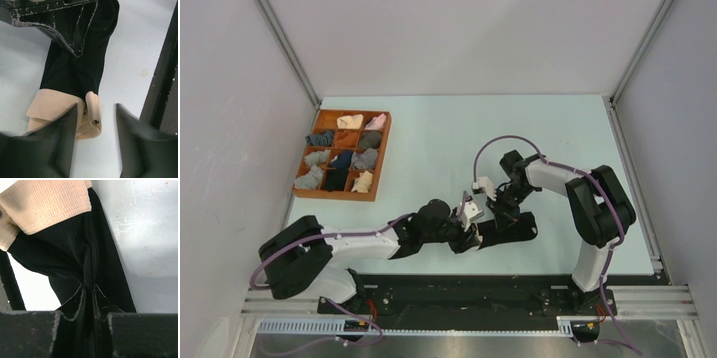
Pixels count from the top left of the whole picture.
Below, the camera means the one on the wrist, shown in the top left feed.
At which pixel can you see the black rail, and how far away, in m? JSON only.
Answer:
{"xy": [171, 74], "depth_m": 0.247}

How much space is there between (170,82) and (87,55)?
15.1 cm

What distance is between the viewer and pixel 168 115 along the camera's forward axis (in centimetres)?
22.6

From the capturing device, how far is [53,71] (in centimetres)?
19.5

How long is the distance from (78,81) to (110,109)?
0.223 feet

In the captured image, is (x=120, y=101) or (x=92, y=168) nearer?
(x=92, y=168)

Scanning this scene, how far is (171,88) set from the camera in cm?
23.6

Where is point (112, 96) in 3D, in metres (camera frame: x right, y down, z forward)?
(0.036, 0.012, 0.221)

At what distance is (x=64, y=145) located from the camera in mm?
93

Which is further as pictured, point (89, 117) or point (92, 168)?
point (92, 168)

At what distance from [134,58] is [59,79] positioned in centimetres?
13.1

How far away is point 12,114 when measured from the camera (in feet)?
0.65

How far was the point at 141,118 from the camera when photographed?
0.22 metres

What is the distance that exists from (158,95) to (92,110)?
14.7 cm

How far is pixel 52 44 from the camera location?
21.6 cm

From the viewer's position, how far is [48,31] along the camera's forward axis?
0.15 meters

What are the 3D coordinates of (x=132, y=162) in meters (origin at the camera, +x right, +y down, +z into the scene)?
(0.024, 0.041, 0.079)

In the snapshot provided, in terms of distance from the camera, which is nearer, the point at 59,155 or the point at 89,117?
the point at 59,155
